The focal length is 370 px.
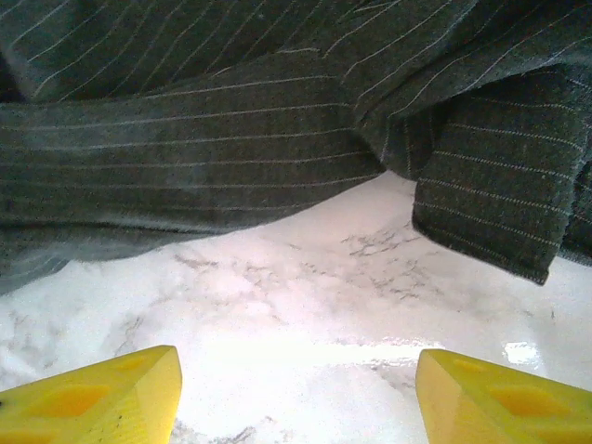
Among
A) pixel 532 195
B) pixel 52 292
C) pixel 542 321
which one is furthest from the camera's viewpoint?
pixel 52 292

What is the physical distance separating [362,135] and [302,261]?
0.271ft

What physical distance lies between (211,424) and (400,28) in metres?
0.250

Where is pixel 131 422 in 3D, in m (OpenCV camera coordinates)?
(-0.031, 0.038, 0.068)

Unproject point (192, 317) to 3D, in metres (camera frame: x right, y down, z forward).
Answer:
(-0.066, 0.061, 0.232)

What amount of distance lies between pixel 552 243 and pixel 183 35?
0.653 feet

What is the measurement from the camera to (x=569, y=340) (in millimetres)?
173

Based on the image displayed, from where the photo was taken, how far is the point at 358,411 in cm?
20.9

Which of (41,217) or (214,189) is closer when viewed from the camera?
(214,189)

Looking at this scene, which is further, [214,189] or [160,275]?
[160,275]

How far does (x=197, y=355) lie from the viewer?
0.771 ft

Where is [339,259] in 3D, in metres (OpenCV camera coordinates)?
(0.024, 0.021, 0.199)

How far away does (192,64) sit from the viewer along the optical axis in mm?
199

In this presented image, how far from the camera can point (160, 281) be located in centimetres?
23.5

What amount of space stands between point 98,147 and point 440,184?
0.593 feet

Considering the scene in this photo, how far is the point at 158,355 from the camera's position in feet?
0.271

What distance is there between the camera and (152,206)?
202 mm

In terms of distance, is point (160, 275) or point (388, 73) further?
point (160, 275)

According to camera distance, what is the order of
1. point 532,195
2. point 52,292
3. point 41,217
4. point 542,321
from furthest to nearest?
point 52,292
point 41,217
point 542,321
point 532,195

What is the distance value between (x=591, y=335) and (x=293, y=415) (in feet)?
0.536

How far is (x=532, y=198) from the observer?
128 mm

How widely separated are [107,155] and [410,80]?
6.48 inches

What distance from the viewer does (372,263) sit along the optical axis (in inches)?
7.65
